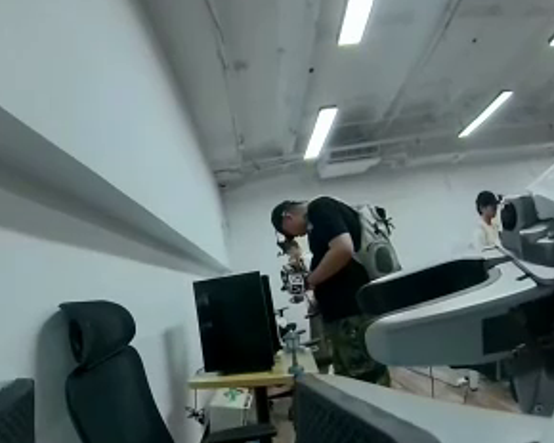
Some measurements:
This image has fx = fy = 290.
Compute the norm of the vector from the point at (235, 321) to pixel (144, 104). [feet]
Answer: Approximately 3.9 feet
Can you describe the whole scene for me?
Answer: A person in a dark shirt and cap, wearing a light grey backpack, leans over a desk and handles some equipment beside a black monitor. An empty black office chair with a headrest stands near the white wall on the left, and pale grey and black machinery fills part of the right side. Another person is visible in the background, and bright strip lights hang from the ceiling.
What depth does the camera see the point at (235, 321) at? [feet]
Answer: Approximately 4.7 feet
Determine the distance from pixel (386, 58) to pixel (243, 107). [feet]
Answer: Approximately 6.2 feet
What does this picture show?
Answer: It shows an indoor workspace where a person with a backpack is bending over equipment at a desk, with an office chair on one side and grey and black machinery on the other.
